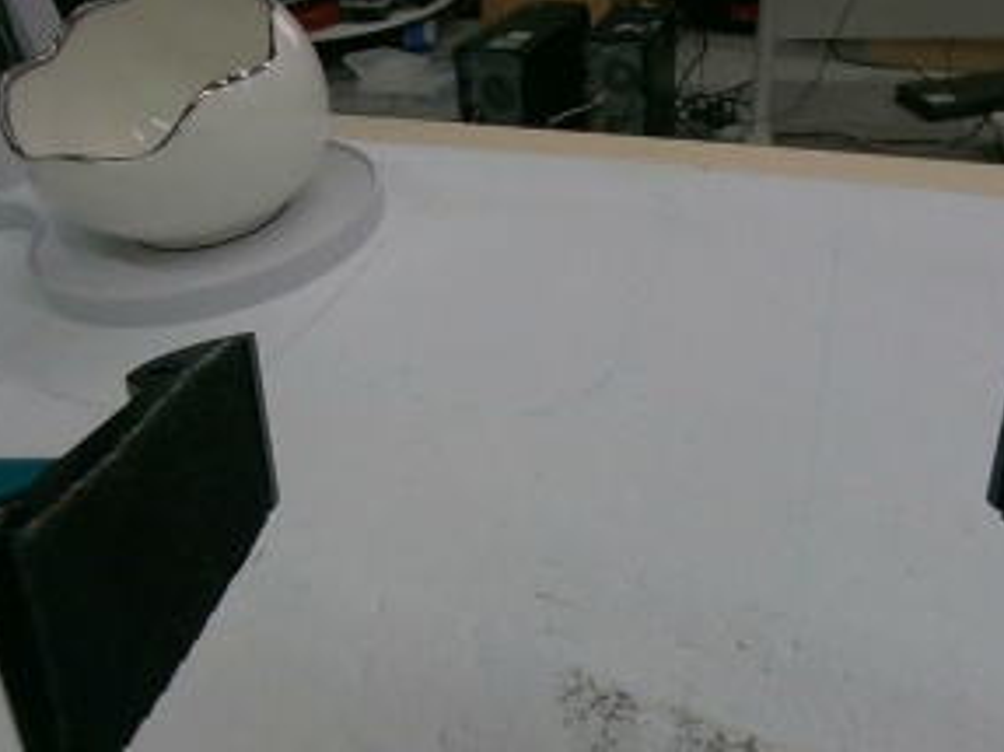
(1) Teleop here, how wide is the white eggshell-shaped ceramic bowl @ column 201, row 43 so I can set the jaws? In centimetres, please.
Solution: 12.5 centimetres
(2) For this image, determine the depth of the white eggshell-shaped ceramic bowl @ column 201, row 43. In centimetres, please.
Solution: 36.4 centimetres
